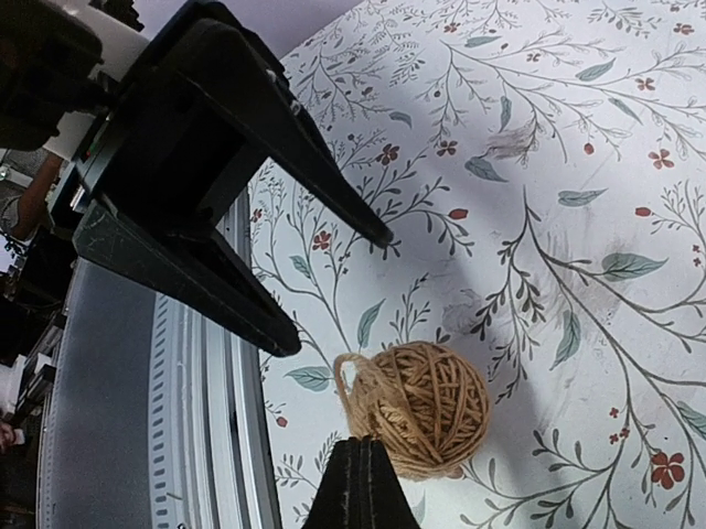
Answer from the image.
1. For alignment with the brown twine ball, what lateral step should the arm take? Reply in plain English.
1.9 centimetres to the right to line up with the brown twine ball.
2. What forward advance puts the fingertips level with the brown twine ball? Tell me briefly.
Roughly 2.4 centimetres ahead of the tips.
